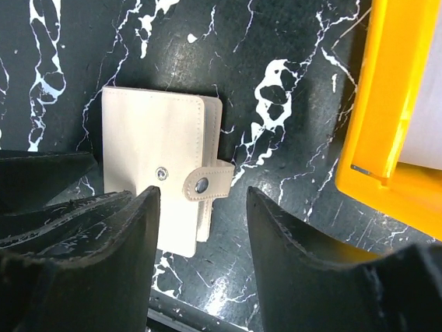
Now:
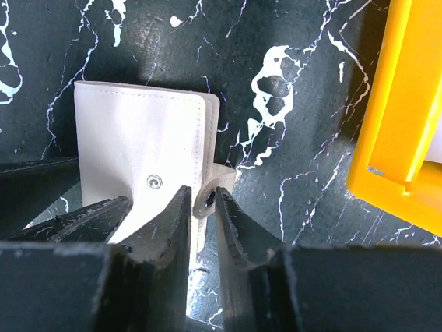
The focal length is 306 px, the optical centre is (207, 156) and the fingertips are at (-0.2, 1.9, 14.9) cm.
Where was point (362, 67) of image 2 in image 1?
[353, 79]
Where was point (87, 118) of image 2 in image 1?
[110, 117]
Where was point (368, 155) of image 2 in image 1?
[351, 154]
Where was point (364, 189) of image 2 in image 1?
[348, 185]
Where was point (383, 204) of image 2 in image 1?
[363, 198]
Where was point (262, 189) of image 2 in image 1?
[263, 187]
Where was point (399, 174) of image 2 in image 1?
[378, 171]
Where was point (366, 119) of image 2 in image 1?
[350, 123]
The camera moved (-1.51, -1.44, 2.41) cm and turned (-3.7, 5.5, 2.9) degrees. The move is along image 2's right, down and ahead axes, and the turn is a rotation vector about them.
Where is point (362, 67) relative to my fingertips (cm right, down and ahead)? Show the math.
In image 1: (353, 79)
Lens distortion: small
Corrected for the turn = (353, 79) rotated by (3.7, -5.5, -2.9) degrees = (316, 55)
Shift in x = 316 − 362 = -46 px
Pixels from centre = 316 − 207 = 109 px
Depth = (focal length × move right − pixels from centre × move ahead) / shift = (306 × (-1.51) − 109 × 2.41) / (-46) = (-462.06 − 262.69) / (-46) = -724.75 / (-46) = 15.8 cm
Right of the camera = (x − centre x) × depth / focal length = (362 − 207) × 15.8 / 306 = 8.0 cm
Down from the camera = (y − centre y) × depth / focal length = (67 − 156) × 15.8 / 306 = -4.6 cm
From the fingertips = (right, down, depth) − fingertips = (8.0, -4.6, 15.8) − (-0.2, 1.9, 14.9) = (8.2, -6.5, 0.9) cm
If I closed now, would that point be between the fingertips? no
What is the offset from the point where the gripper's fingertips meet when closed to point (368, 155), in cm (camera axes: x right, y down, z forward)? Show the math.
In image 1: (351, 154)
Lens distortion: small
Corrected for the turn = (351, 154) rotated by (3.7, -5.5, -2.9) degrees = (316, 128)
Shift in x = 316 − 368 = -52 px
Pixels from centre = 316 − 207 = 109 px
Depth = (focal length × move right − pixels from centre × move ahead) / shift = (306 × (-1.51) − 109 × 2.41) / (-52) = (-462.06 − 262.69) / (-52) = -724.75 / (-52) = 13.9 cm
Right of the camera = (x − centre x) × depth / focal length = (368 − 207) × 13.9 / 306 = 7.3 cm
Down from the camera = (y − centre y) × depth / focal length = (155 − 156) × 13.9 / 306 = 0.0 cm
From the fingertips = (right, down, depth) − fingertips = (7.3, 0.0, 13.9) − (-0.2, 1.9, 14.9) = (7.5, -1.9, -1.0) cm
If I closed now, would that point be between the fingertips? no
